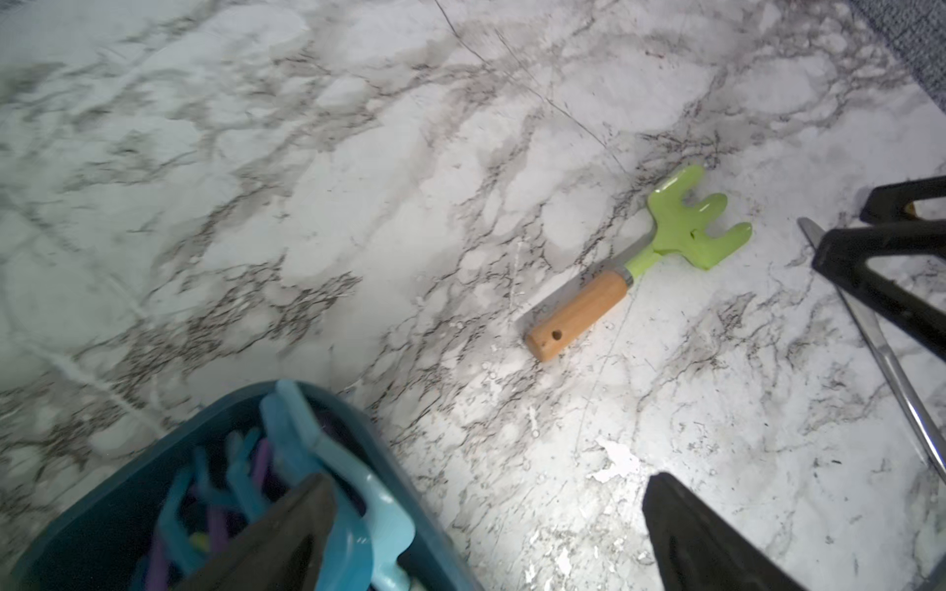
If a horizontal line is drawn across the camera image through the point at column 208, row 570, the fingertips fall above it.
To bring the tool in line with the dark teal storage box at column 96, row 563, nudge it left.
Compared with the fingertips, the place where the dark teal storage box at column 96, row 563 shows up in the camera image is lower.
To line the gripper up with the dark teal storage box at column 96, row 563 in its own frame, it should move 18.2 cm to the left and 8.4 cm down.
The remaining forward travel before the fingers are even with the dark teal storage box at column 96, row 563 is 2.5 cm.
